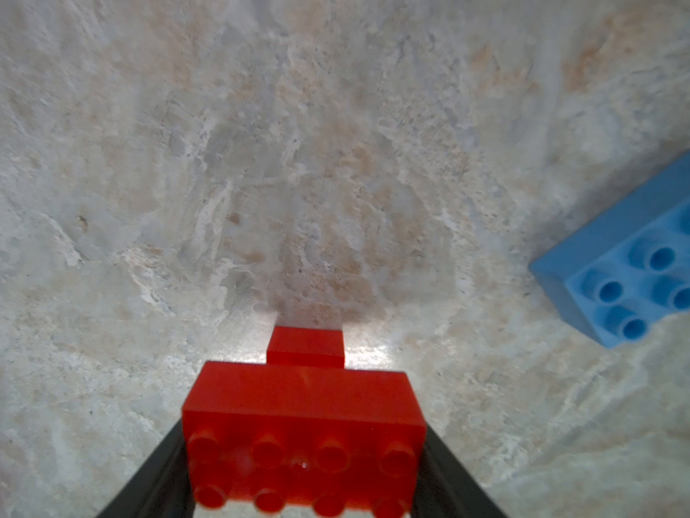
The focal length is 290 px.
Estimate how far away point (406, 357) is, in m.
0.133
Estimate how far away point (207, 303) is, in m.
0.134
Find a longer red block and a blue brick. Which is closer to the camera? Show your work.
Longer red block: pixel (352, 446), depth ≈ 6.8 cm
Blue brick: pixel (637, 266), depth ≈ 9.5 cm
Comparison: 6.8 < 9.5
Answer: longer red block
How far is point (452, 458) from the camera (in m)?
0.063
